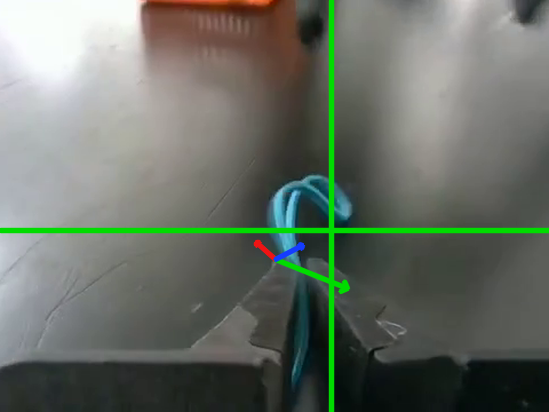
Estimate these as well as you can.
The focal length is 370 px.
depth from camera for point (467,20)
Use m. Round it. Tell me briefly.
Relative to the camera, point (467,20) sits at a depth of 0.26 m.
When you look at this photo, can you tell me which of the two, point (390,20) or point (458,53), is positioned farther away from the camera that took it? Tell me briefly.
Between point (390,20) and point (458,53), the object deeper in the scene is point (390,20).
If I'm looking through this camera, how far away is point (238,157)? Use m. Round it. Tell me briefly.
The camera sees point (238,157) at a depth of 0.17 m.
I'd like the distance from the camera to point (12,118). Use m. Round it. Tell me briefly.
Along the camera's viewing axis, point (12,118) is 0.22 m out.
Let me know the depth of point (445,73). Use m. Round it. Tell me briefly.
Looking through the camera, point (445,73) is about 0.21 m away.
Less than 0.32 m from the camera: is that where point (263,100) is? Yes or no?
Yes
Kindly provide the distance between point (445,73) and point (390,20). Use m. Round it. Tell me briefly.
The actual distance between point (445,73) and point (390,20) is close to 0.08 m.
